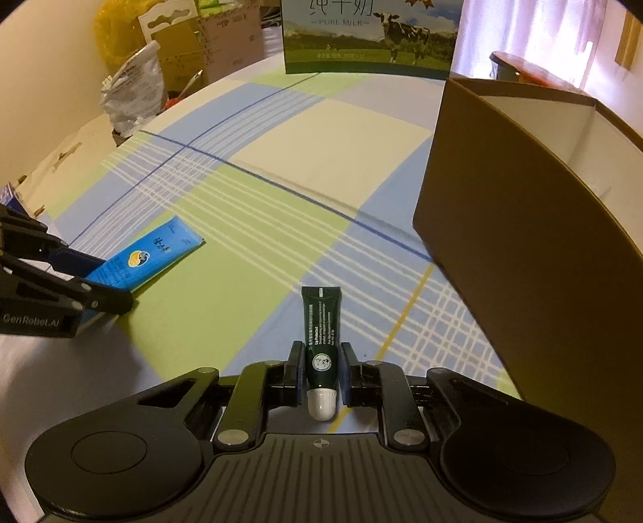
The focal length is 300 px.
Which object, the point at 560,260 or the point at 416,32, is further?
the point at 416,32

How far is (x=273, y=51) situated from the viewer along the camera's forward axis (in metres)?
1.07

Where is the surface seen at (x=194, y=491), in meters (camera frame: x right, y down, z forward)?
(-0.022, 0.037, 0.038)

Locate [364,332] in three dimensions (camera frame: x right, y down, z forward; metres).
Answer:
(0.026, 0.034, 0.174)

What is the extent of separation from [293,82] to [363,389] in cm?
42.8

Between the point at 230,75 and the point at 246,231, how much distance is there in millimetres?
365

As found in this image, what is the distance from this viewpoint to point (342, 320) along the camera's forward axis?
0.588 ft

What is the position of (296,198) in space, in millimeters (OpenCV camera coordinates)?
(-20, -62, 236)

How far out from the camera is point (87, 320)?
0.575 ft

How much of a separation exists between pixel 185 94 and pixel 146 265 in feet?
3.18

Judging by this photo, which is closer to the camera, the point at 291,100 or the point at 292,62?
the point at 291,100

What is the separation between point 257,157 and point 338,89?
18.4cm

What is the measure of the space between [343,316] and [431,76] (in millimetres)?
439

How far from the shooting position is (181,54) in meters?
0.75

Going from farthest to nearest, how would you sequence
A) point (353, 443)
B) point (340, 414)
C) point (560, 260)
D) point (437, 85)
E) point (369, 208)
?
1. point (437, 85)
2. point (369, 208)
3. point (340, 414)
4. point (560, 260)
5. point (353, 443)

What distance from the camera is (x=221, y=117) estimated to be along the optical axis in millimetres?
320

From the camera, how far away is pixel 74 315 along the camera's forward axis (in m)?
0.11

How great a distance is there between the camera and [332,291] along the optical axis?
6.80 inches

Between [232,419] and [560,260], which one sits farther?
[560,260]

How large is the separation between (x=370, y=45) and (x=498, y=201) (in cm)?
38.2

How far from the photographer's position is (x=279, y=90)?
356 millimetres

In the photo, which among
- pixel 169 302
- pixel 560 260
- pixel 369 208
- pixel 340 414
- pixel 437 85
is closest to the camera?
pixel 560 260

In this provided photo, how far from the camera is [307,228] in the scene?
218mm
